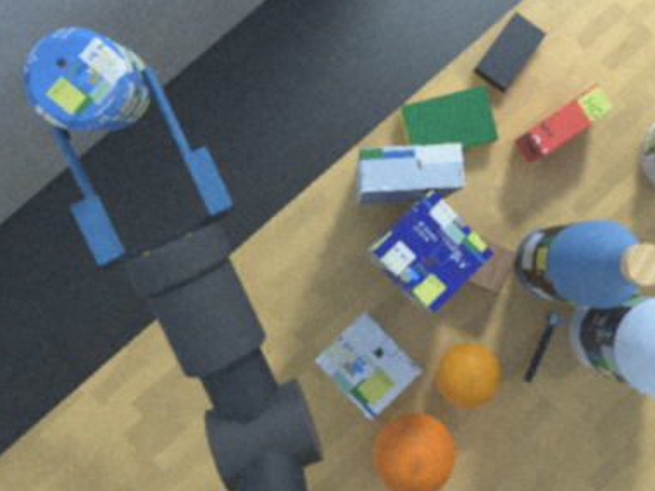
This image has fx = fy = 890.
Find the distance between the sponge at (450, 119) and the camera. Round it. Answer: 36 in
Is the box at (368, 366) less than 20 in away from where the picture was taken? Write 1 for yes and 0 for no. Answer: 0
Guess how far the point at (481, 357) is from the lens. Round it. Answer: 34 in
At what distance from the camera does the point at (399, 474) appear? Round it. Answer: 34 in
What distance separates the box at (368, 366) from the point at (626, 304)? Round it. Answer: 10 in
